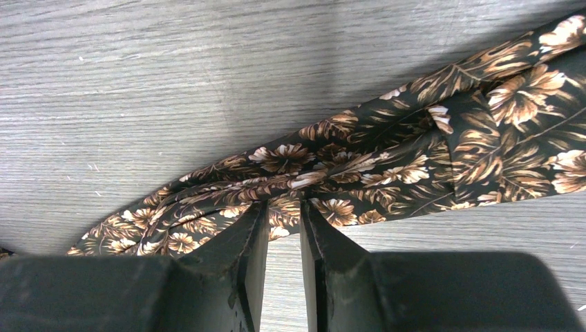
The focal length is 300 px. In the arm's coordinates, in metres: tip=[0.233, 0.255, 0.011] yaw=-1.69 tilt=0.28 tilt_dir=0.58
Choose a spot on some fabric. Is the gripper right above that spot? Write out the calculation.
Fabric: pixel (466, 141)
Where the gripper would land: (283, 206)
Gap right in the picture ~ 0.061 m
Gap up in the picture ~ 0.058 m
Picture right, in the arm's axes = (cos(yaw), sin(yaw)) = (cos(-1.69), sin(-1.69)) = (-0.119, -0.993)
Picture up, in the arm's axes = (-sin(yaw), cos(yaw)) = (0.993, -0.119)
Move = gap right * picture right + gap up * picture up = 0.061 * (-0.119, -0.993) + 0.058 * (0.993, -0.119) = (0.050, -0.067) m
Goal = tip + move = (0.233, 0.255) + (0.050, -0.067) = (0.283, 0.188) m
Length of the move = sqrt(0.050**2 + (-0.067)**2) = 0.084 m
Lined up (within 0.02 m)? 0.084 >= 0.02, so no
